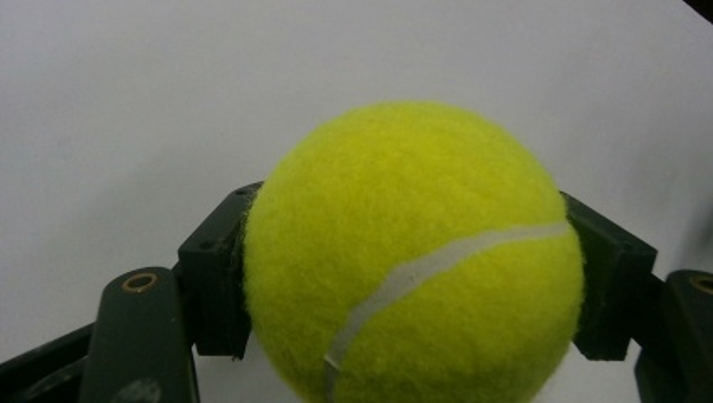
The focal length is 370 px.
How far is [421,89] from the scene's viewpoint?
0.18 metres

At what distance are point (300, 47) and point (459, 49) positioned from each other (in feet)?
0.30

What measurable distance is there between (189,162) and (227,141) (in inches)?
0.66

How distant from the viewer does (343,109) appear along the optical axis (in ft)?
0.55

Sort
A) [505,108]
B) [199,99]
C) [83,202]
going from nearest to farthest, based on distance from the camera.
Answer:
[83,202], [199,99], [505,108]

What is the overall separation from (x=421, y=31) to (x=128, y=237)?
0.17 m

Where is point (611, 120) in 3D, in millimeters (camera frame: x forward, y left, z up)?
(218, -153, 49)

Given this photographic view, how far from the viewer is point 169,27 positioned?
15.7cm

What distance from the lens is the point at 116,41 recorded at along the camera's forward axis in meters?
0.15

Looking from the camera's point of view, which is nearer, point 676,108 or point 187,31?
point 187,31

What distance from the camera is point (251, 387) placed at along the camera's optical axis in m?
0.12

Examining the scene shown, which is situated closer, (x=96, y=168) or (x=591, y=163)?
(x=96, y=168)

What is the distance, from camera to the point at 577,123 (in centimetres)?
20.9

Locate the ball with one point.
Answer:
[412, 259]

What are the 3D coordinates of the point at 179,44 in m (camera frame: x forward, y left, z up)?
(0.156, 0.076, 0.068)

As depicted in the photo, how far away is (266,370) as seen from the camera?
0.402 feet

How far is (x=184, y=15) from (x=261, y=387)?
15.7 centimetres

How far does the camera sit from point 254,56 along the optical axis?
0.16 meters
